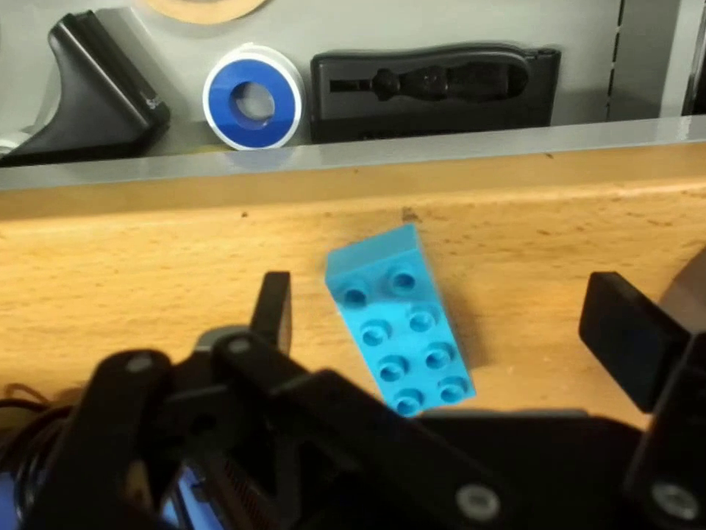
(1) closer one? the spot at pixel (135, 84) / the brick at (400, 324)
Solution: The brick at (400, 324) is closer.
